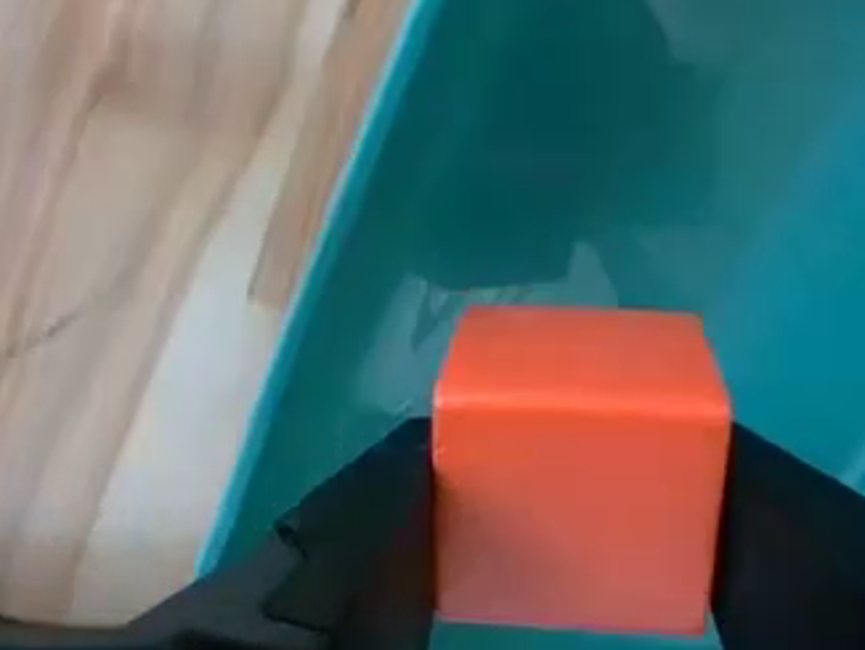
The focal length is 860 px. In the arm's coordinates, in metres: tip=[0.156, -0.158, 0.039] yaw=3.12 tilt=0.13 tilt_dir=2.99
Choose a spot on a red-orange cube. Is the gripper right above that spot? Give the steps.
Red-orange cube: at (577, 465)
Spot straight below the gripper: (576, 463)
Gap right in the picture ≈ -0.004 m
Gap up in the picture ≈ 0.011 m
Picture right, in the arm's axes = (cos(yaw), sin(yaw)) = (cos(3.12), sin(3.12)) = (-1.000, 0.022)
Picture up, in the arm's axes = (-sin(yaw), cos(yaw)) = (-0.022, -1.000)
Move = gap right × picture right + gap up × picture up = -0.004 × (-1.000, 0.022) + 0.011 × (-0.022, -1.000) = (0.004, -0.011) m
New position = tip + move = (0.156, -0.158) + (0.004, -0.011) = (0.160, -0.169) m
Length of the move = √(0.004² + (-0.011)²) = 0.012 m
Lined up (within 0.02 m)? 0.012 < 0.02, so yes
